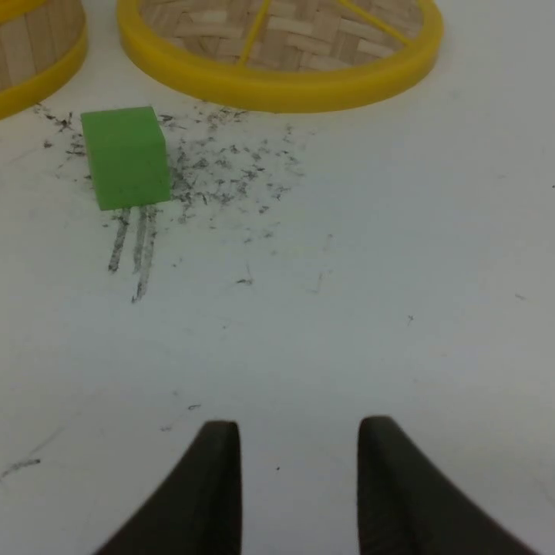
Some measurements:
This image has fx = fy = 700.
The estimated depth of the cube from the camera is 33 centimeters.
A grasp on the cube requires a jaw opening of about 4 centimeters.
